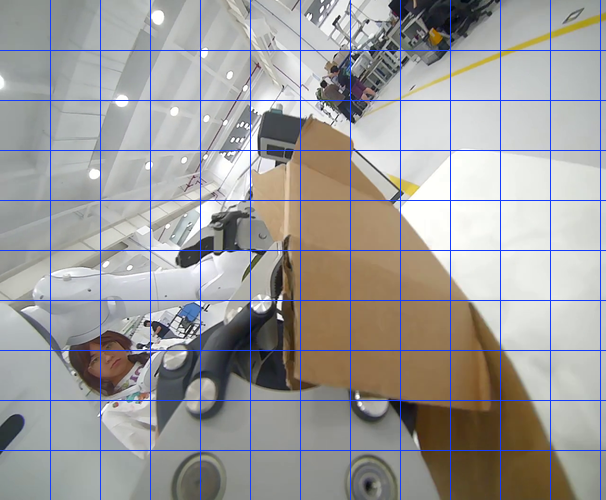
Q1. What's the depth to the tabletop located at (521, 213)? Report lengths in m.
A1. 0.29 m

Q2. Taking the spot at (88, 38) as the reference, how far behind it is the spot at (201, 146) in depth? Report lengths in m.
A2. 3.78 m

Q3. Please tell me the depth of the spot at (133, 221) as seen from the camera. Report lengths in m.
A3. 5.57 m

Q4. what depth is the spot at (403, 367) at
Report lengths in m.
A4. 0.06 m

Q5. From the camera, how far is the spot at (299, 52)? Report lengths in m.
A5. 4.39 m

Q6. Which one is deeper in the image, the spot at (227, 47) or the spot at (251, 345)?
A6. the spot at (227, 47)

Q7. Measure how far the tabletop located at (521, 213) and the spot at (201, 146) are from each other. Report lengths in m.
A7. 7.56 m

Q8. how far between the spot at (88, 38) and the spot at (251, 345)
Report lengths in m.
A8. 4.98 m

